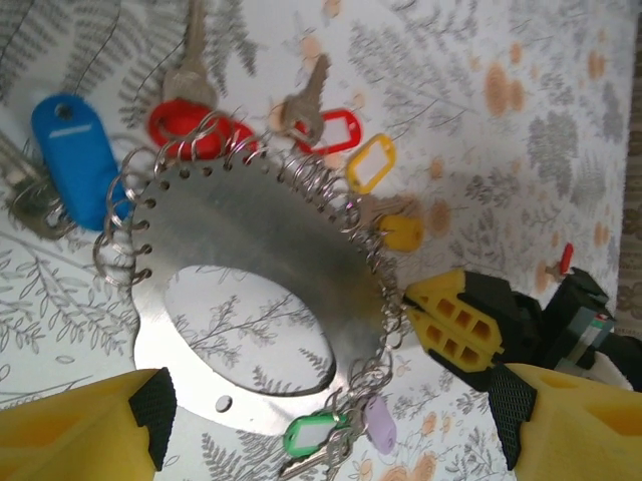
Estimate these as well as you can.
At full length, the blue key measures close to 4 cm.
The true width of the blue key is 2 cm.
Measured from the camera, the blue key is 14 cm away.
